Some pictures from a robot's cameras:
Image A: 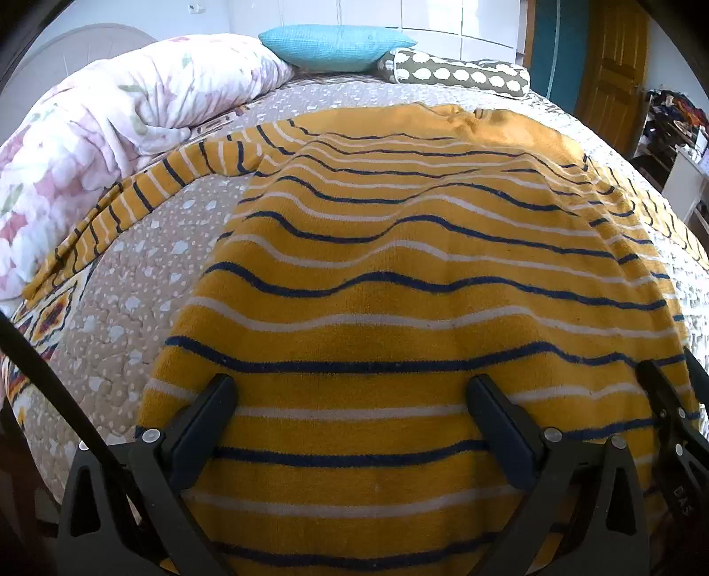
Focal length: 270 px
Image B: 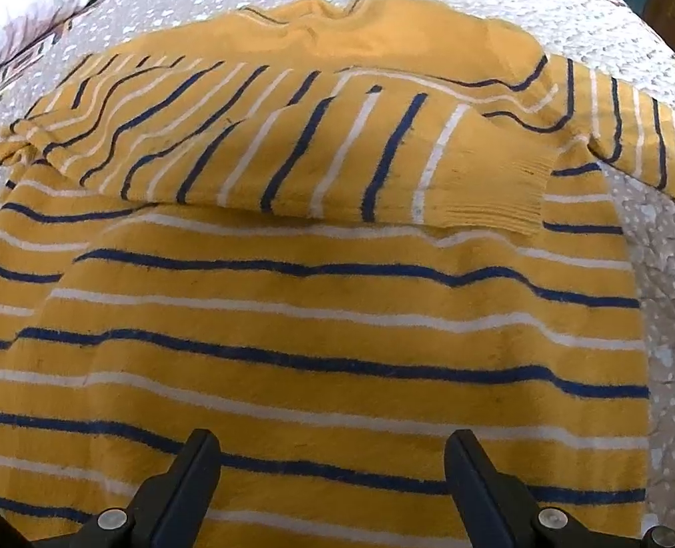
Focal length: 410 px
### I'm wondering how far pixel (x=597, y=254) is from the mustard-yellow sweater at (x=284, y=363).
approx. 15.4 cm

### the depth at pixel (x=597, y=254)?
approx. 17.1 cm

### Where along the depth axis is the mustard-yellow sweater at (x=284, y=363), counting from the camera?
approx. 14.7 cm

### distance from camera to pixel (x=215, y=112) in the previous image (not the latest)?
approx. 43.5 cm

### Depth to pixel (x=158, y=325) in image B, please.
approx. 15.4 cm

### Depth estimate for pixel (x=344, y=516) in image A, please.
approx. 6.7 cm

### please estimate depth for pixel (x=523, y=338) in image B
approx. 14.0 cm

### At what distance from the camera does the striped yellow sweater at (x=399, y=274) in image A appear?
approx. 12.4 cm

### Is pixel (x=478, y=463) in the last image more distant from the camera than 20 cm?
no

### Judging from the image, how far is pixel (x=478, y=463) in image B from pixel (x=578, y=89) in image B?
approx. 31.0 cm

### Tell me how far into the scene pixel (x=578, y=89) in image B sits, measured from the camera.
approx. 26.5 cm

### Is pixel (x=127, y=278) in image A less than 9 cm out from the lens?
no

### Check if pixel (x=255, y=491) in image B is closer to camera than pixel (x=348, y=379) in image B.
yes

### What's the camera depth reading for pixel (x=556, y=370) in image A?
approx. 8.4 cm

